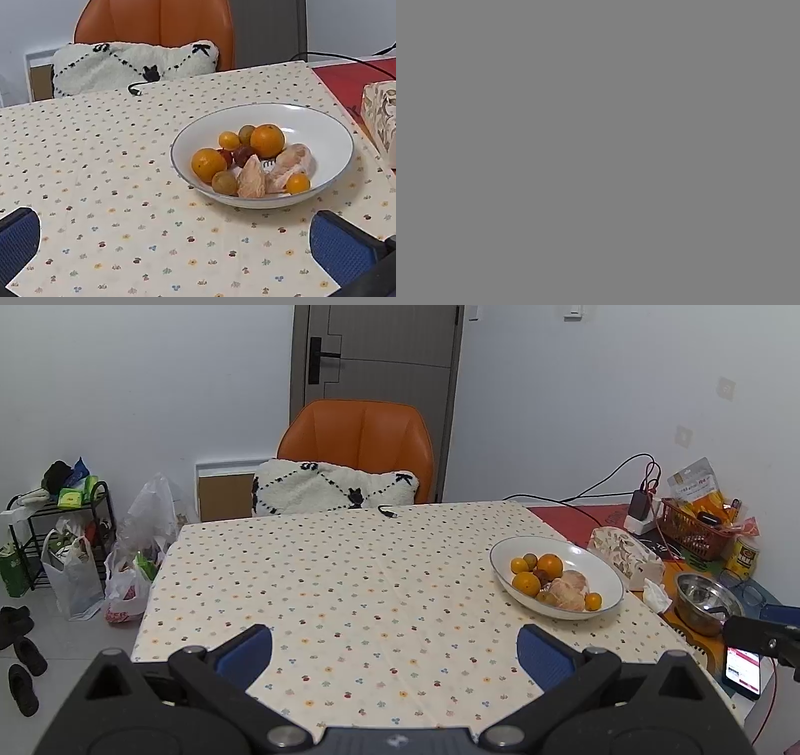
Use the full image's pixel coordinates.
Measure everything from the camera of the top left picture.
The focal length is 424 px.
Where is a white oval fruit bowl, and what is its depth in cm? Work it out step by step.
Location: (325, 128)
Opposite edges: (172, 165), (353, 147)
Span in the image = sqrt((353 - 172)^2 + (165 - 147)^2) = 182 px
Real span: about 19.8 cm
Depth = focal length * real span / span in the image = 424 * 19.8 / 182 = 46.1 cm
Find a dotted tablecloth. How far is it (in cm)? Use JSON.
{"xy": [104, 190], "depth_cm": 48.5}
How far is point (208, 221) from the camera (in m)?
0.414
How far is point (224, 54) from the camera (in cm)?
105.6
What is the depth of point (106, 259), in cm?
37.9
